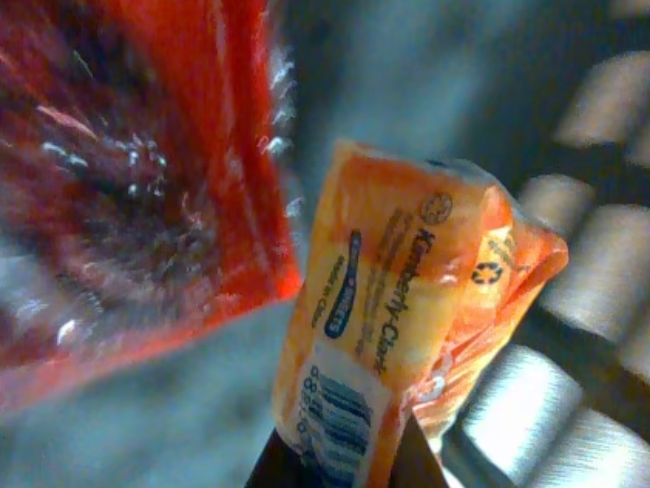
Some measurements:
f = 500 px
what's the gap in depth from the point at (357, 101) to the point at (253, 411)
Roughly is fine. -> The gap is 3 cm.
The point at (204, 389) vs the point at (417, 331): is the first one nearer the camera? -> nope
The point at (253, 411) to the point at (358, 410), how far? Roughly is fine. -> 10 cm
